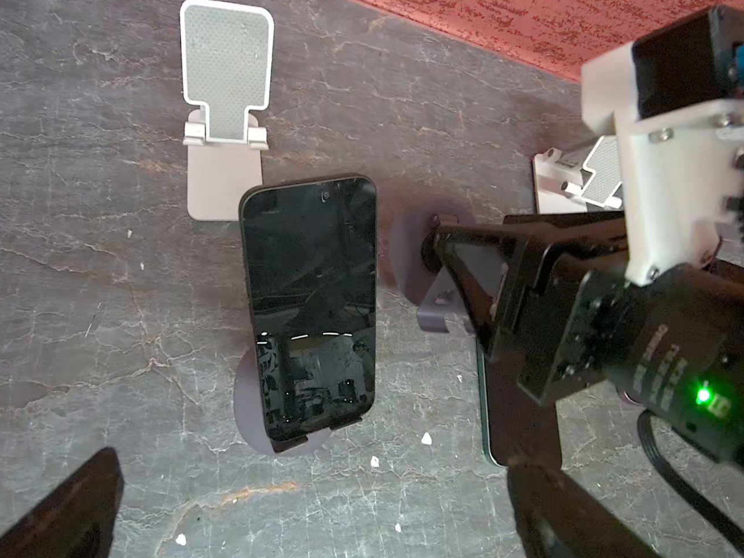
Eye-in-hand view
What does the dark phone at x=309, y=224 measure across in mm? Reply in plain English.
That'd be about 70 mm.
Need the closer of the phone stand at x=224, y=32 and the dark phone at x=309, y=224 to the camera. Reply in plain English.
The dark phone is in front.
